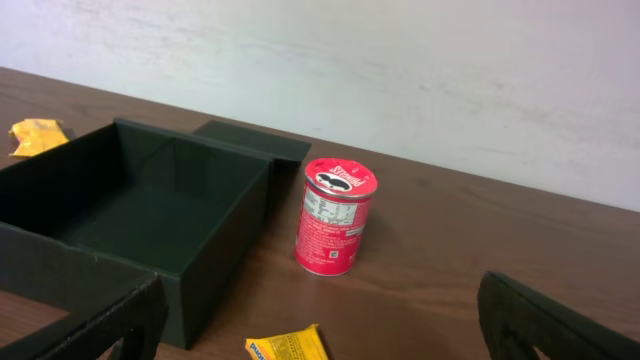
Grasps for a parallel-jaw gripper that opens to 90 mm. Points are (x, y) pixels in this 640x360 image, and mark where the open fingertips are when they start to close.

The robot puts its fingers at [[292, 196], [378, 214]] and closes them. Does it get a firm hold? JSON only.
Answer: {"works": true}

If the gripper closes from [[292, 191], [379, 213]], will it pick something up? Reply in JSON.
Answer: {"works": true}

